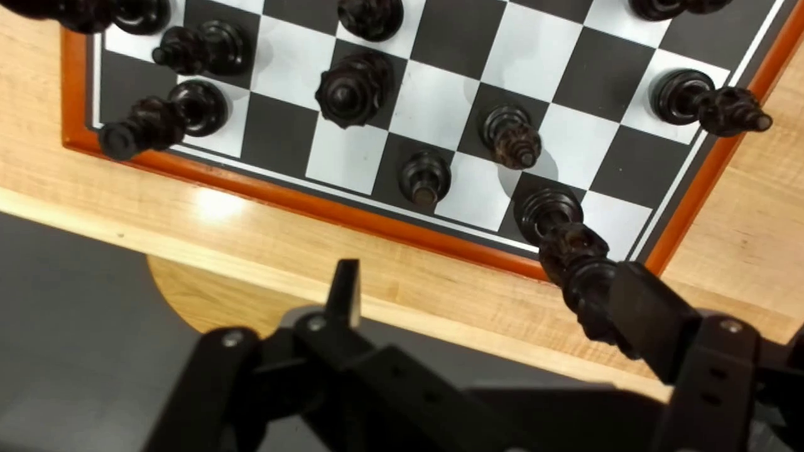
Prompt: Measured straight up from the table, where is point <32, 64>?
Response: 0 mm

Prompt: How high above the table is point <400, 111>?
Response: 18 mm

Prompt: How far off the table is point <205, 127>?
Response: 31 mm

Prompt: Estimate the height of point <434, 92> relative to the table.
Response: 18 mm

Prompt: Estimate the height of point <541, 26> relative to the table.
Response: 18 mm

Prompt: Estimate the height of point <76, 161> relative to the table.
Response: 0 mm

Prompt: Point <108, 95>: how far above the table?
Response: 19 mm

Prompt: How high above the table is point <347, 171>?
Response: 19 mm

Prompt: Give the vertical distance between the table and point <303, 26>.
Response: 19 mm

